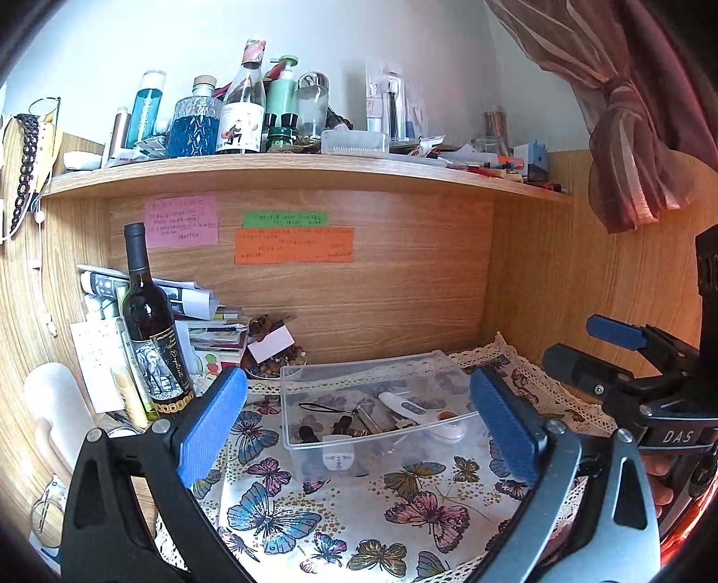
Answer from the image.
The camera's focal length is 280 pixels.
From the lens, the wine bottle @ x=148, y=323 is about 24.7 centimeters away.
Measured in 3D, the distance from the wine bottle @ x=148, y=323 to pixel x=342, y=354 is 36.7 centimeters.
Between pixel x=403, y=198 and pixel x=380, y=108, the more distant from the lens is pixel x=403, y=198.
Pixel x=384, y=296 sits 53.1 centimeters from the camera.
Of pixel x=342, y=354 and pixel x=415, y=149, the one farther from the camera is pixel x=342, y=354.
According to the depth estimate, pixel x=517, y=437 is 6.7 centimeters from the camera.
